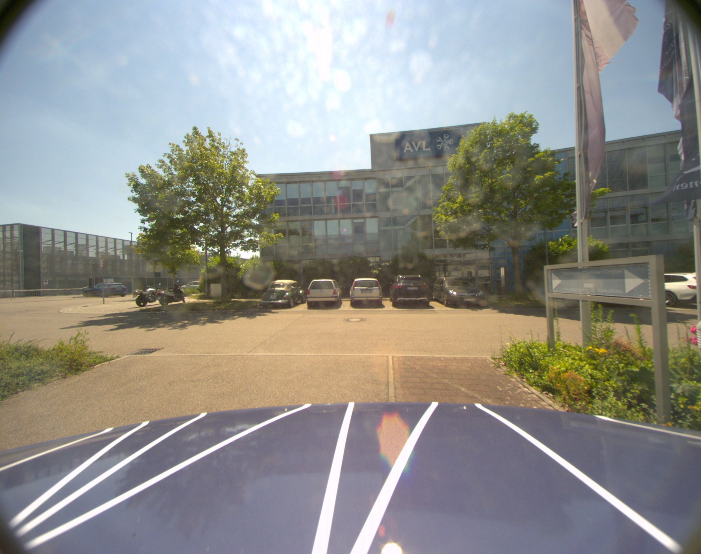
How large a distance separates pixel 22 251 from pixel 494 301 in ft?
166

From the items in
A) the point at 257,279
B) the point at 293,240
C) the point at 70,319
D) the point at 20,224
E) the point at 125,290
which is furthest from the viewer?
the point at 20,224

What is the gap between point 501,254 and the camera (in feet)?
69.8

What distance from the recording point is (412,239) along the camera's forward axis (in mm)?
23650

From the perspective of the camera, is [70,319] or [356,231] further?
[356,231]

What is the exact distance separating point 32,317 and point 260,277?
1120cm

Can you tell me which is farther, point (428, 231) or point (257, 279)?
point (428, 231)

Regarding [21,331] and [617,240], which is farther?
[617,240]

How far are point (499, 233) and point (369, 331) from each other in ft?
28.6

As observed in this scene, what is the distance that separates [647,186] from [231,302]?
3103 cm

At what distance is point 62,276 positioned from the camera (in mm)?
33642

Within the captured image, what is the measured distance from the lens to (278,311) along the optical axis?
1247 centimetres

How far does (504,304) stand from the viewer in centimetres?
1269

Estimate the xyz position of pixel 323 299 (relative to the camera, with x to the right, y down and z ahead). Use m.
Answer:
(-1.42, 0.98, 12.30)

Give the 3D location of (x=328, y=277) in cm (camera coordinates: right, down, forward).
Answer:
(-182, -21, 1923)

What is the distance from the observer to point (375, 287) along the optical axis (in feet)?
51.0

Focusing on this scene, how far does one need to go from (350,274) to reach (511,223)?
10.4 metres

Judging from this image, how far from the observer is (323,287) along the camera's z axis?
12.4m

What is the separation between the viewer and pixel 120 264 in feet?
135

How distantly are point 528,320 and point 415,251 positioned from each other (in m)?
13.5

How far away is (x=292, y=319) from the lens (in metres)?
10.1

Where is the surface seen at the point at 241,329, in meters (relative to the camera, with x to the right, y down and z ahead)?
(-3.72, 1.68, 8.32)

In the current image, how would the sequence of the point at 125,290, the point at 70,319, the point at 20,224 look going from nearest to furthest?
the point at 70,319, the point at 125,290, the point at 20,224
